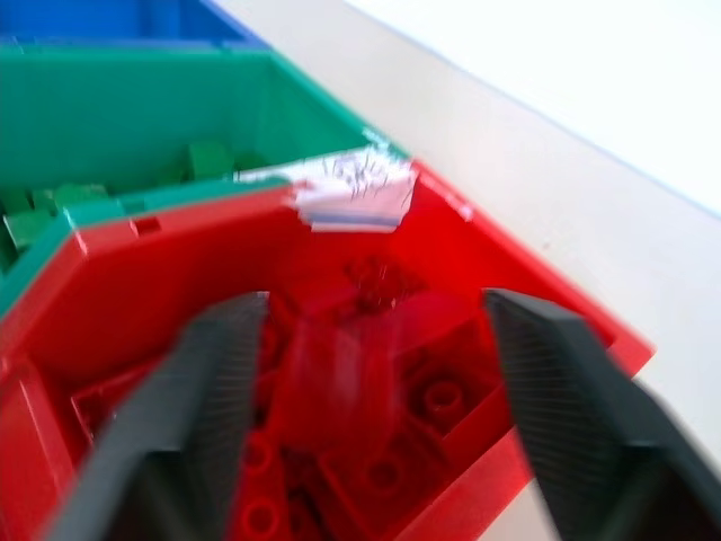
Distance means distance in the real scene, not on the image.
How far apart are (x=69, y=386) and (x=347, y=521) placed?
0.096m

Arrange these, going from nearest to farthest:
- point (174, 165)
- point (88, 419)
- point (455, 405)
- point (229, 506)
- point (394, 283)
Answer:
point (229, 506)
point (88, 419)
point (455, 405)
point (394, 283)
point (174, 165)

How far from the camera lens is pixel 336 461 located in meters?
0.141

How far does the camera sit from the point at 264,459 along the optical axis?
0.133 m

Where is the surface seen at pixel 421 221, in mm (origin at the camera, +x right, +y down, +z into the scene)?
(31, -22, 204)

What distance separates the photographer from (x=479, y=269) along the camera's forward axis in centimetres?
19.0

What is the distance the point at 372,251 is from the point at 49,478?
0.475 ft

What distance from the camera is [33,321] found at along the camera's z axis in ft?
0.403

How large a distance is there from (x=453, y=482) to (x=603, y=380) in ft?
0.173

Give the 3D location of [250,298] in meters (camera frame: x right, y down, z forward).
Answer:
(-0.025, 0.007, 0.106)

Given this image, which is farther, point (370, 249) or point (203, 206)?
point (370, 249)

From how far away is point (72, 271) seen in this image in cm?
12.1

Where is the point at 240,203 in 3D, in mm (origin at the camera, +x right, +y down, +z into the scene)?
(-38, -22, 151)

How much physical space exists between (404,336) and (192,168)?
15.7 centimetres

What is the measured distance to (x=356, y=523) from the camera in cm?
12.8

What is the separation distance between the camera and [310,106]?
0.247m

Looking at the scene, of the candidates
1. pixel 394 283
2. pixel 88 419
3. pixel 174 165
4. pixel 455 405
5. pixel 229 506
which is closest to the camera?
pixel 229 506

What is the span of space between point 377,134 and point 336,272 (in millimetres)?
72

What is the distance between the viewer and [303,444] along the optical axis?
0.141m

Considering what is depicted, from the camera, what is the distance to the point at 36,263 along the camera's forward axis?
0.128m

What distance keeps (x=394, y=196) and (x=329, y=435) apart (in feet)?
0.343

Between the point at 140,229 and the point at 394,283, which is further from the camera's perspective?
the point at 394,283
